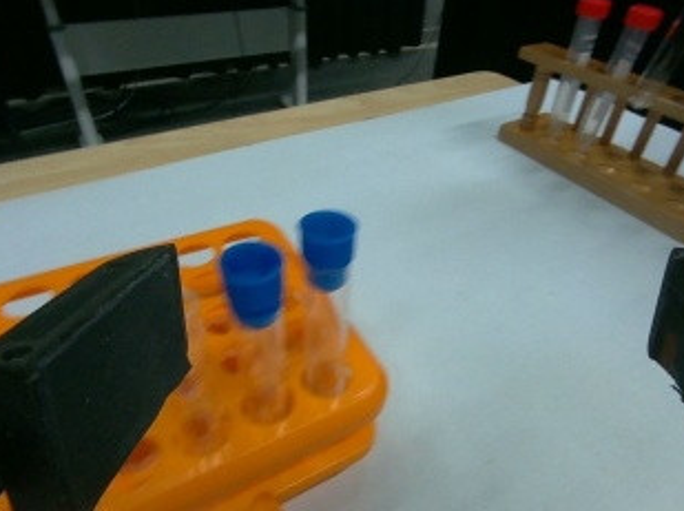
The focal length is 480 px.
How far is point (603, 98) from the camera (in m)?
0.380
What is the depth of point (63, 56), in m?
1.370
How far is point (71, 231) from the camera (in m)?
0.304
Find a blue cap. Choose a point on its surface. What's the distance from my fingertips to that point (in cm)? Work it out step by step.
Where the fingertips would meet: at (412, 278), depth ~ 11.4 cm
Blue cap: at (253, 262), depth ~ 12.3 cm
Forward = object depth - fingertip depth = 12.3 - 11.4 = 0.9 cm
Right of the fingertips ~ -4.0 cm
Down from the fingertips ~ -0.3 cm
Straight-line distance = sqrt(forward**2 + right**2 + down**2) = sqrt(0.9**2 + (-4.0)**2 + (-0.3)**2) = 4.1 cm
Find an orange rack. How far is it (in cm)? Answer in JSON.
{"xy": [213, 461], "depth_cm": 14.9}
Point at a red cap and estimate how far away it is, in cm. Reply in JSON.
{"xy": [594, 5], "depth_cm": 34.5}
